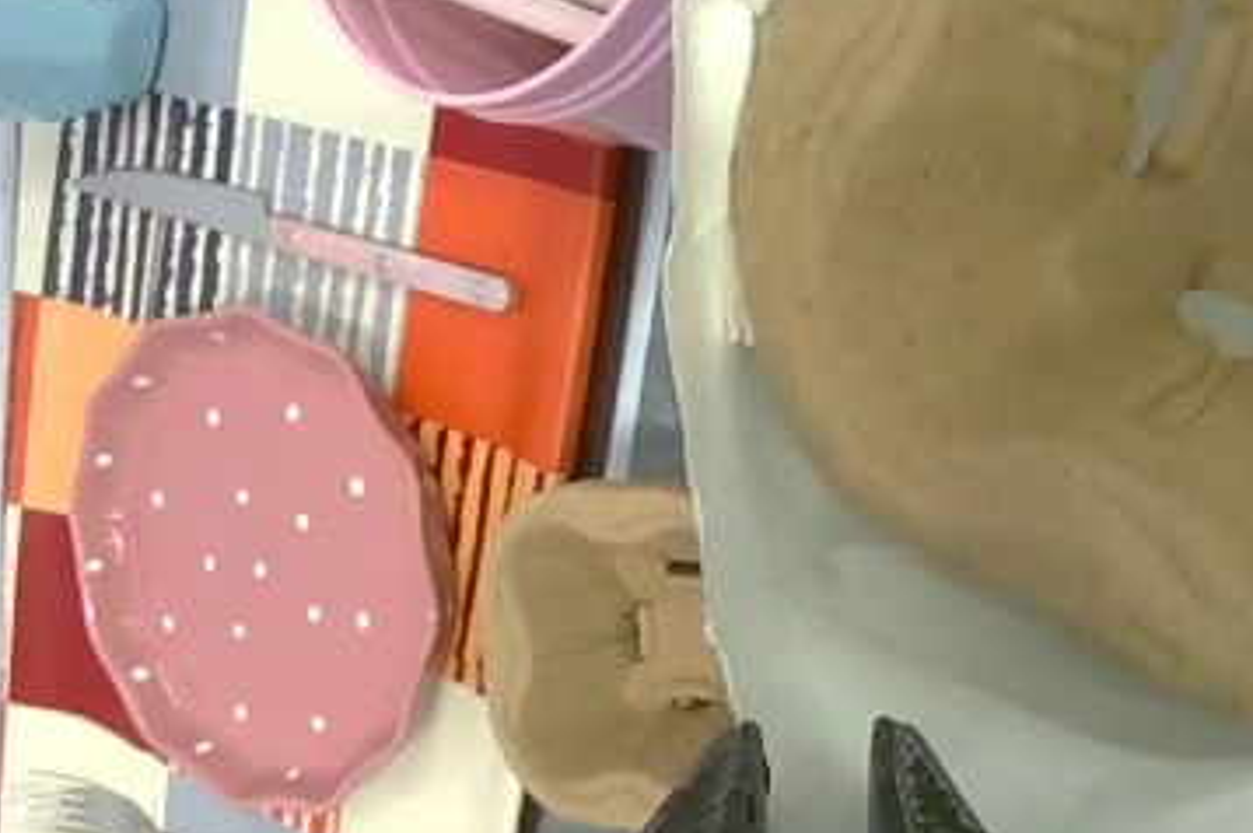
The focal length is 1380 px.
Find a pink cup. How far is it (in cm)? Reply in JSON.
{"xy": [467, 61], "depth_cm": 31.2}
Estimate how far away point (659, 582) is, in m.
0.442
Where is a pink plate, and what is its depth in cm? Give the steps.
Pixel: (257, 502)
Edge pixels: (222, 314), (305, 808)
Size in the image = √((305 - 222)² + (808 - 314)²) = 501 px
Physical size ≈ 19.1 cm
Depth = focal length · physical size / size in the image = 1380 · 19.1 / 501 = 52.6 cm
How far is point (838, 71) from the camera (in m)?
0.146
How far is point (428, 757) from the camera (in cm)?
52.1
